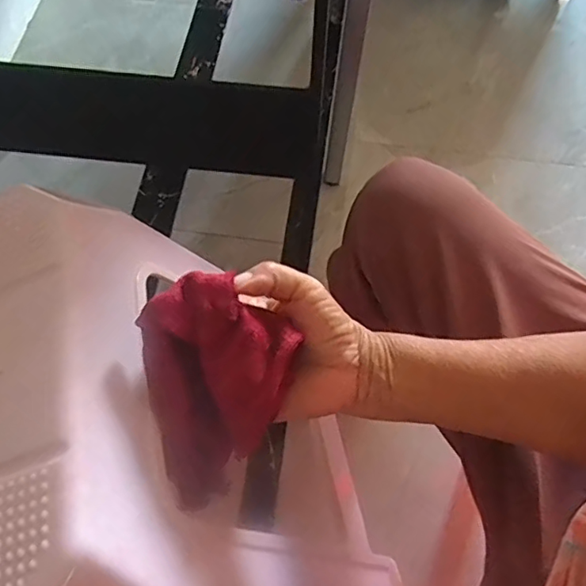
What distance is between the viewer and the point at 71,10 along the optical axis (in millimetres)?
1258

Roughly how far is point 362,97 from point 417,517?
0.78m

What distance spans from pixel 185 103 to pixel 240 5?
60.6 centimetres

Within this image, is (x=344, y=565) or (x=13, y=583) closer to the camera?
(x=13, y=583)

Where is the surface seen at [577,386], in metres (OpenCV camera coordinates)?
(0.162, 0.053, 0.315)

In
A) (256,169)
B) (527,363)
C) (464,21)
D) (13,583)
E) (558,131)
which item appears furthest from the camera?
(464,21)

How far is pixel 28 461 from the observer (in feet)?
0.89

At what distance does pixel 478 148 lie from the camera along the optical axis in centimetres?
109.0

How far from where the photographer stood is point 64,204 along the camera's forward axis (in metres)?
0.35

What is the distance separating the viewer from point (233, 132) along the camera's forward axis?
0.69 metres

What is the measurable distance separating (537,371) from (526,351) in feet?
0.05

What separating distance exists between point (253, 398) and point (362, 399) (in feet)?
0.23

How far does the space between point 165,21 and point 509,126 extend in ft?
2.52

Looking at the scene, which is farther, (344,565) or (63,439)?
(344,565)

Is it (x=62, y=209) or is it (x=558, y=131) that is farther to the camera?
(x=558, y=131)

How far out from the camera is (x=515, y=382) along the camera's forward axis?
326 mm

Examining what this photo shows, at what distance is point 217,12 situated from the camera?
115.7 cm

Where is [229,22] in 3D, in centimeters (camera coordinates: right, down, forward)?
(-13.5, -57.2, 117.0)

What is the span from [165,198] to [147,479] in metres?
0.75

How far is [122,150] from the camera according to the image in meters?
0.74

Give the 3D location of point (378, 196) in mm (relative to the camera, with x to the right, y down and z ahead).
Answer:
(71, -81, 465)

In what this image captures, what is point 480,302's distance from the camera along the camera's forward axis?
41.4 centimetres

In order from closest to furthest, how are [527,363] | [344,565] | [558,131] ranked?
[527,363], [344,565], [558,131]
